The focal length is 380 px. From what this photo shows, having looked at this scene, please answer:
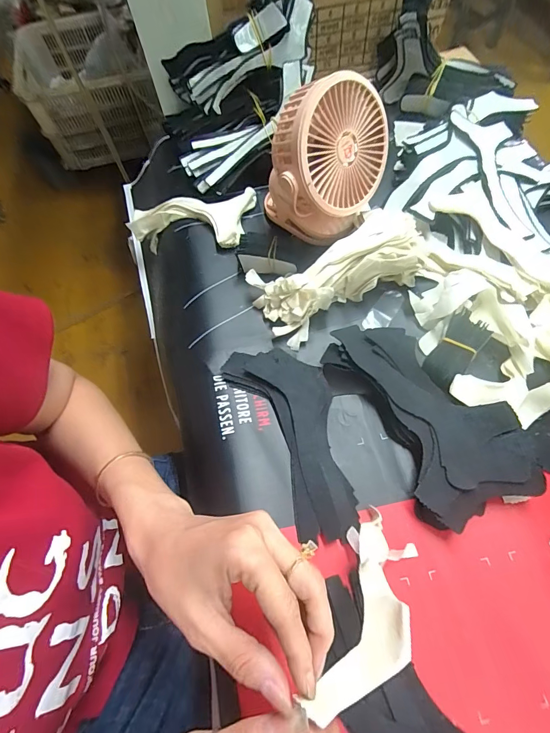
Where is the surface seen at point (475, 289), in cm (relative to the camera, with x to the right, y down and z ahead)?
(20.9, -8.0, 39.5)

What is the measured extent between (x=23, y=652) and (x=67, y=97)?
1463 mm

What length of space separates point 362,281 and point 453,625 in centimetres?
32.7

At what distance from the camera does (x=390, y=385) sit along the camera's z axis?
36.9 cm

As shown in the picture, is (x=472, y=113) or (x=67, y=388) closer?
(x=67, y=388)

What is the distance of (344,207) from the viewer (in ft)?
1.356

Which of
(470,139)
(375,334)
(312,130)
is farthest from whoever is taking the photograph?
(470,139)

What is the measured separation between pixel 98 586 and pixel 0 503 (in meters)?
0.139

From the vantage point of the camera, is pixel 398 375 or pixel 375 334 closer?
pixel 398 375

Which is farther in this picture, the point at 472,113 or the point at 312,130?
the point at 472,113

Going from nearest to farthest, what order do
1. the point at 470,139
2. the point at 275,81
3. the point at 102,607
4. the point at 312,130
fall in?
1. the point at 102,607
2. the point at 312,130
3. the point at 470,139
4. the point at 275,81

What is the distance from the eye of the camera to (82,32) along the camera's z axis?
122.3 cm

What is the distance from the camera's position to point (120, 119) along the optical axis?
4.084ft

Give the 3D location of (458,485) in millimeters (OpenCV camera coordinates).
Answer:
(157, 102, 326)

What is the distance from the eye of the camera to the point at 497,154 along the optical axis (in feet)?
1.537

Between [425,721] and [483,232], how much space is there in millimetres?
461

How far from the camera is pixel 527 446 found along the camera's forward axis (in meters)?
0.336

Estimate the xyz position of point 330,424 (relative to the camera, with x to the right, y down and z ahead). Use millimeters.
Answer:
(56, 58, 383)

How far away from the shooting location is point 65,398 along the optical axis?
0.340 metres

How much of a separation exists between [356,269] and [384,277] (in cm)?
4.9

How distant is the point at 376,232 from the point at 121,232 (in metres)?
1.201

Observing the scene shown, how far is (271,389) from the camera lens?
390mm

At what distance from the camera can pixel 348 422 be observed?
0.384m
